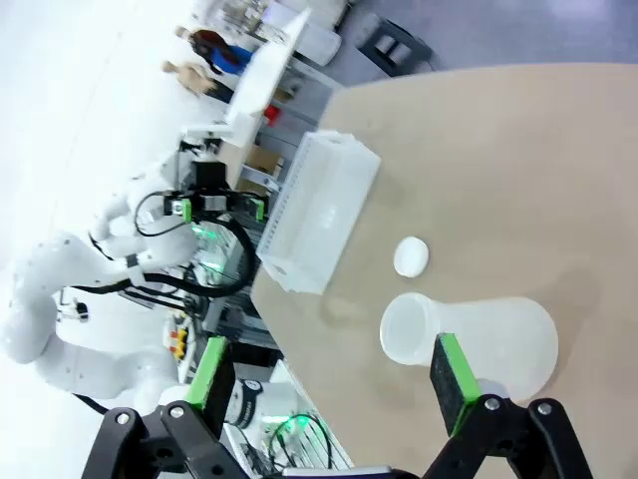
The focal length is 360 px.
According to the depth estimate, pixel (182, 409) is 9.3cm from the camera.
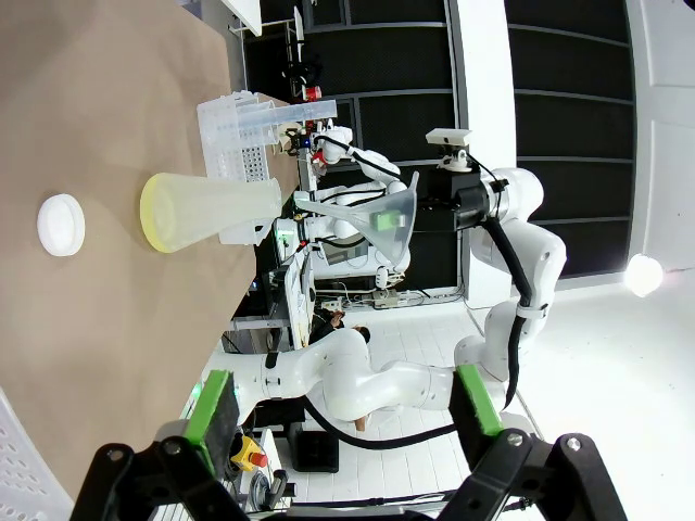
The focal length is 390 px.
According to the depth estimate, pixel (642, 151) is 426.4cm from the camera.
